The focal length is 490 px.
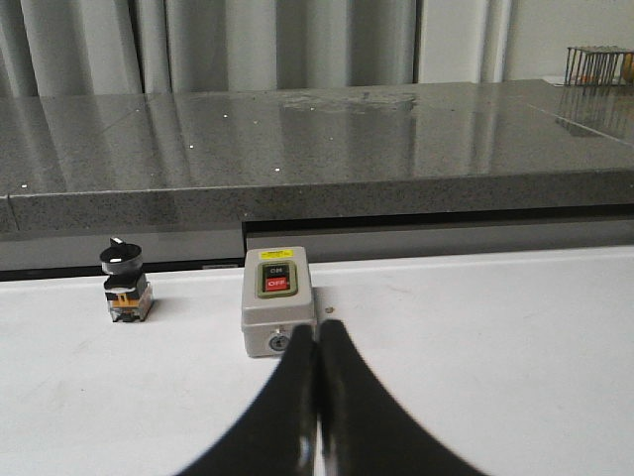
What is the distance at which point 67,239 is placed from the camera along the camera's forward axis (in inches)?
20.37

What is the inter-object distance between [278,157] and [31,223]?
0.898 feet

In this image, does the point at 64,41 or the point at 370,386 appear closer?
the point at 370,386

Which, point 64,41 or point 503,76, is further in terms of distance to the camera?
point 503,76

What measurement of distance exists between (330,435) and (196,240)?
473 millimetres

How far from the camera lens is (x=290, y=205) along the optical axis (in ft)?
1.664

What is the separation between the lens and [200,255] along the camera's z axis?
21.46 inches

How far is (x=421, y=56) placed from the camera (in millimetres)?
1110

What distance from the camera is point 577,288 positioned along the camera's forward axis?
0.487 metres

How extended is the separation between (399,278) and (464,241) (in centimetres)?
9.8

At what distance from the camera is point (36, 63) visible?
3.381 ft

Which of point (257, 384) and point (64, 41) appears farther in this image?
point (64, 41)

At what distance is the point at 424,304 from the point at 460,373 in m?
0.094

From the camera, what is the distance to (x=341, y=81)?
1.121 metres

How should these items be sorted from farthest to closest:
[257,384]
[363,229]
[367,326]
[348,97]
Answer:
[348,97] > [363,229] > [367,326] > [257,384]

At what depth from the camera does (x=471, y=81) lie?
1115 millimetres

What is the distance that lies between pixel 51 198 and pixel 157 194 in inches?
4.00

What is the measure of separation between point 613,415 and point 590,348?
74mm

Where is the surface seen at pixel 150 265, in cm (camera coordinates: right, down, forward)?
(-18.2, 4.3, 54.3)

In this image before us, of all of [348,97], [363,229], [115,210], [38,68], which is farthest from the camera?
[38,68]

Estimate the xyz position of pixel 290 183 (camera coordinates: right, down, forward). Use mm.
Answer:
(-24, -44, 502)

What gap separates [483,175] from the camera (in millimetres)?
510

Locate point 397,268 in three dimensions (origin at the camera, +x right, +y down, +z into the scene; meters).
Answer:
(0.092, 0.046, 0.533)
